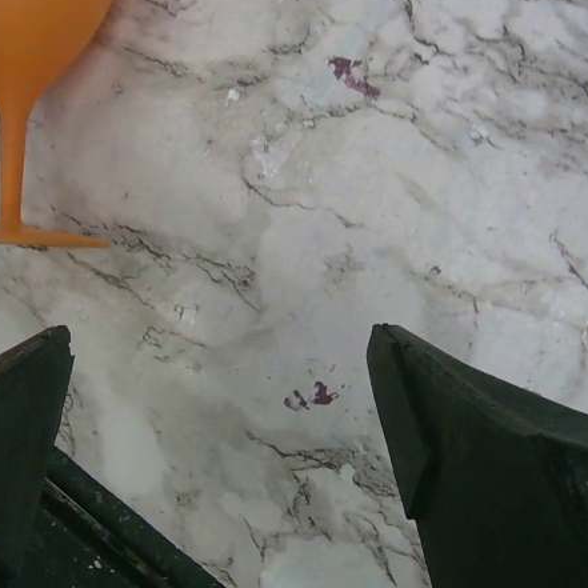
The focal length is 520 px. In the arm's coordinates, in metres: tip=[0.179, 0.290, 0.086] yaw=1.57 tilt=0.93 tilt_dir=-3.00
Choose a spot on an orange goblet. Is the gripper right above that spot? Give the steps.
Orange goblet: pixel (20, 8)
Going straight down, the gripper lands at: (262, 326)
Gap right in the picture ≈ -0.075 m
Gap up in the picture ≈ 0.115 m
Picture right, in the arm's axes = (cos(yaw), sin(yaw)) = (cos(1.57), sin(1.57)) = (0.001, 1.000)
Picture up, in the arm's axes = (-sin(yaw), cos(yaw)) = (-1.000, 0.001)
Move = gap right × picture right + gap up × picture up = -0.075 × (0.001, 1.000) + 0.115 × (-1.000, 0.001) = (-0.115, -0.075) m
Target = tip + move = (0.179, 0.290) + (-0.115, -0.075) = (0.064, 0.215) m
Distance to move = √((-0.115)² + (-0.075)²) = 0.137 m
Lined up (within 0.02 m)? 0.137 ≥ 0.02, so no
